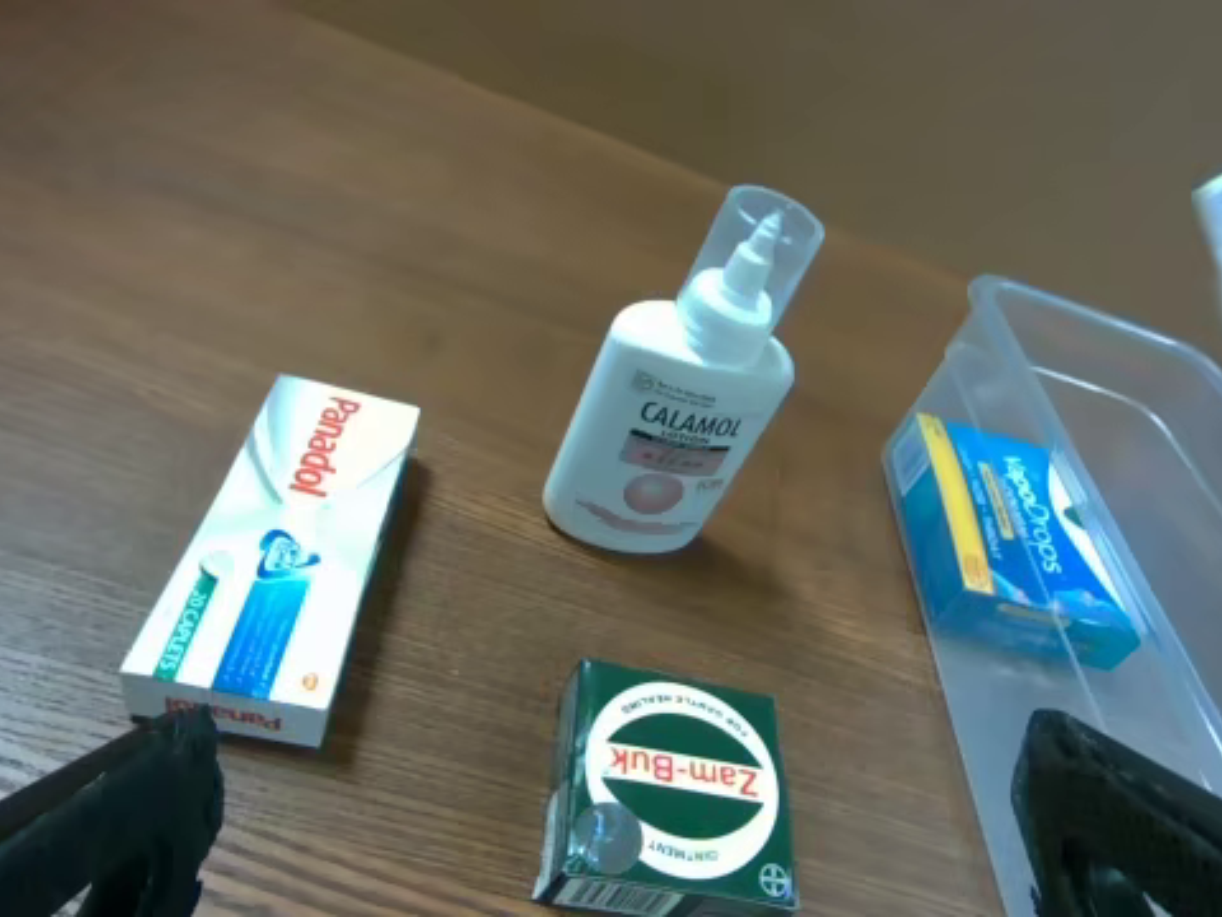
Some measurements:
Input: To end up at the small white bottle seen at (691, 378), should the white Panadol box seen at (240, 650) be nudged left or right?
Output: right
Input: Can you tell me if the small white bottle seen at (691, 378) is too wide for a gripper that opens to 3 cm? (Y/N)
Output: Y
Input: What horizontal direction, left or right, takes the white Panadol box seen at (240, 650) to the small dark green Zam-Buk box seen at (668, 818) in this picture?
Output: right
